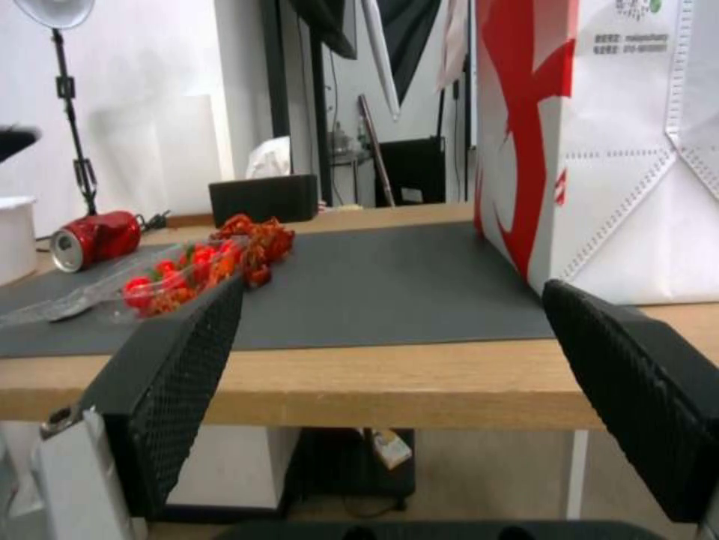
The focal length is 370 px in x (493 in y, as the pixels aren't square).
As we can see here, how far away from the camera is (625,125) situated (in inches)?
11.06

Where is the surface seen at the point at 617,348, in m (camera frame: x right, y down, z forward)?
(0.061, 0.013, 0.085)

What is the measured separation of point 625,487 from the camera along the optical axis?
1.15m

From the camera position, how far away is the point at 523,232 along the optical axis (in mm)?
347

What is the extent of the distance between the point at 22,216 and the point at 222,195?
336mm

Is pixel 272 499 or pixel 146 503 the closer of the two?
pixel 146 503

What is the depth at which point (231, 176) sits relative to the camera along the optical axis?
91.7 cm

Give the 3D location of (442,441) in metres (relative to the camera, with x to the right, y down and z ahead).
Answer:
(0.316, 0.491, 1.406)

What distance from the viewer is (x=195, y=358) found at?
0.290ft

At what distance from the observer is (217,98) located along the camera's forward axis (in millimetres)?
882

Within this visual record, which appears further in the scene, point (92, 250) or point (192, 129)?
point (192, 129)

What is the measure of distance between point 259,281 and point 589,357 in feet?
1.25

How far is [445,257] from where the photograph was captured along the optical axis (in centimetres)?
47.5

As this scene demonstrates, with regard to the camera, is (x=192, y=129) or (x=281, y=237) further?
(x=192, y=129)

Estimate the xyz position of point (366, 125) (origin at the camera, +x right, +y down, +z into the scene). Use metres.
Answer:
(0.044, -0.814, 2.693)

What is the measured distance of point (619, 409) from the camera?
0.284 feet

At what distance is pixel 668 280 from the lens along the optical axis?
299 mm

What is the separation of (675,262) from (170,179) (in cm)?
96.7

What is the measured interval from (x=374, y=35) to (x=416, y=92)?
5.194 feet

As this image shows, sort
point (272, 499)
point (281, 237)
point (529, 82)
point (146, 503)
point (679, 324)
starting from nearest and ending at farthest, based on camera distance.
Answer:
point (146, 503) → point (679, 324) → point (529, 82) → point (281, 237) → point (272, 499)

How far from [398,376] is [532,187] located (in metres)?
0.19

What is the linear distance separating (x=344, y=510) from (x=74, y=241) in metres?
0.95

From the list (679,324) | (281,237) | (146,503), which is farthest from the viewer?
(281,237)
